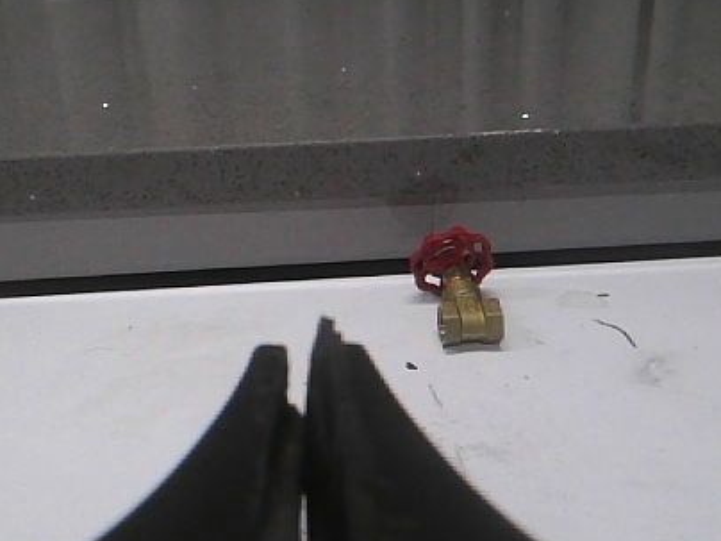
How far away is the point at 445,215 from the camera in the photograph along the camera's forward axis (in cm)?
58.3

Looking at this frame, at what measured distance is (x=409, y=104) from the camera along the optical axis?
61.3cm

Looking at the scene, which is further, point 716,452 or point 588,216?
point 588,216

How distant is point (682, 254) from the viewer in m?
0.611

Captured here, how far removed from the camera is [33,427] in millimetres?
441

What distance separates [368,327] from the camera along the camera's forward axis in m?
0.529

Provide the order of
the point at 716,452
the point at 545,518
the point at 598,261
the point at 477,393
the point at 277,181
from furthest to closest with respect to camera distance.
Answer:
the point at 598,261
the point at 277,181
the point at 477,393
the point at 716,452
the point at 545,518

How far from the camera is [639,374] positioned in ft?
1.575

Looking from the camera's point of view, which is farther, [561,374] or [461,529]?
[561,374]

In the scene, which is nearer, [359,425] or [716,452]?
[359,425]

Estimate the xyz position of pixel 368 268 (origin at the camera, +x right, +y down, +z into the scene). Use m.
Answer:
(0.005, -0.001, 0.599)

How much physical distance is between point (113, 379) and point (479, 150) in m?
0.263

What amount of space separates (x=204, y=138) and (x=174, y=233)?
0.066m

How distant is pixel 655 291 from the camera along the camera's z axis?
56.4 centimetres

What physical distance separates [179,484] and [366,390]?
28mm

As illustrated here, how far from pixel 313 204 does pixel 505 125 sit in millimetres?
134

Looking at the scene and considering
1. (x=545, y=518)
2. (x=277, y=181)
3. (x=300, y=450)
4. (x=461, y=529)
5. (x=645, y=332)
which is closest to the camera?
(x=461, y=529)

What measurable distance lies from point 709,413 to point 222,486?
0.410 meters

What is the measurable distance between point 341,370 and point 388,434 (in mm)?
16

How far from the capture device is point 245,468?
0.290ft

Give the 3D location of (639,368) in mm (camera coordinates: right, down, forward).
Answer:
(149, 52, 485)

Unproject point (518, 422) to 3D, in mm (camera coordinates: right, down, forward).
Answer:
(77, 74, 442)

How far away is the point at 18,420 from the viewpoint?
0.447 metres
